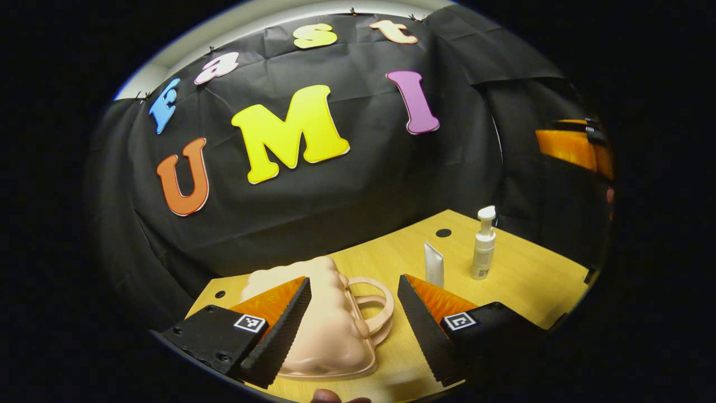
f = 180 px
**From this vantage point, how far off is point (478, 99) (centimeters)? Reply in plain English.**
Point (478, 99) sits 58.2 centimeters from the camera.

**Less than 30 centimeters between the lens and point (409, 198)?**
nope

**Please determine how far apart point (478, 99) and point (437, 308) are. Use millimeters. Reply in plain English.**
The distance from point (478, 99) to point (437, 308) is 1003 millimeters.

